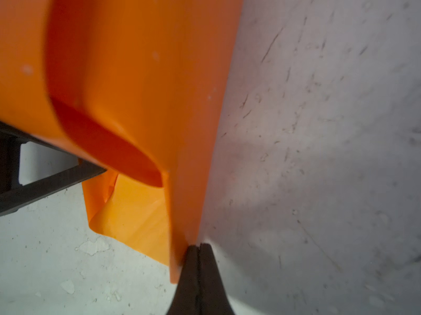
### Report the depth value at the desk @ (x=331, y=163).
~9.5 centimeters

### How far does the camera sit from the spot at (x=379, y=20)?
~9.0 centimeters

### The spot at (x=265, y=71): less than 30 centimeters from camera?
yes

